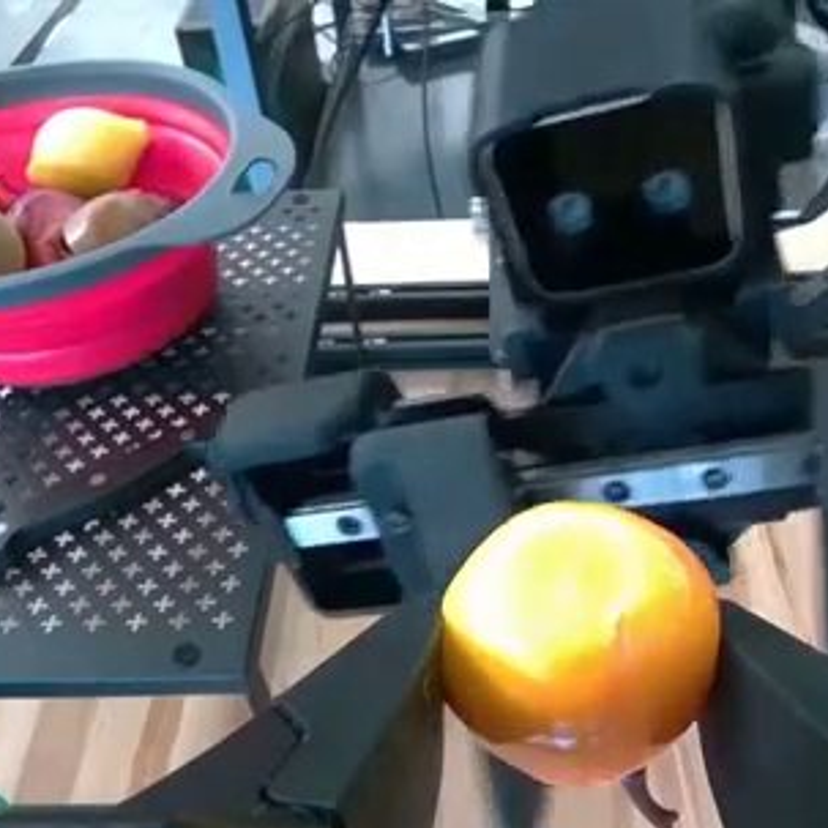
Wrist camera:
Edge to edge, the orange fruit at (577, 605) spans 3.0cm.
